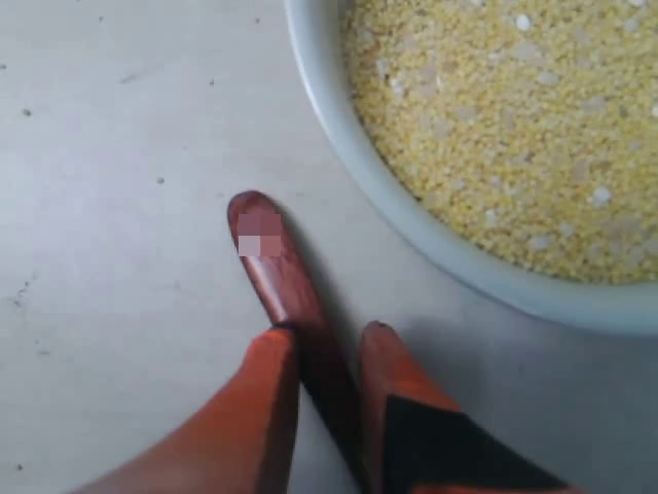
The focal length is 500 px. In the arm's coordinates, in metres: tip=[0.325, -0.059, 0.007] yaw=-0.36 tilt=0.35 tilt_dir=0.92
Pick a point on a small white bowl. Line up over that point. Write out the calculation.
Small white bowl: pixel (624, 309)
Spot straight below the gripper: (333, 357)
Offset right in the image ≈ 0.044 m
Offset up in the image ≈ 0.019 m
Image right, in the arm's axes = (cos(yaw), sin(yaw)) = (cos(-0.36), sin(-0.36)) = (0.936, -0.352)
Image up, in the arm's axes = (-sin(yaw), cos(yaw)) = (0.352, 0.936)
Move = offset right * image right + offset up * image up = 0.044 * (0.936, -0.352) + 0.019 * (0.352, 0.936) = (0.048, 0.002) m
Target = tip + move = (0.325, -0.059) + (0.048, 0.002) = (0.373, -0.057) m
Length of the move = sqrt(0.048^2 + 0.002^2) = 0.048 m
Lined up already (within 0.02 m)? 0.048 >= 0.02, so no
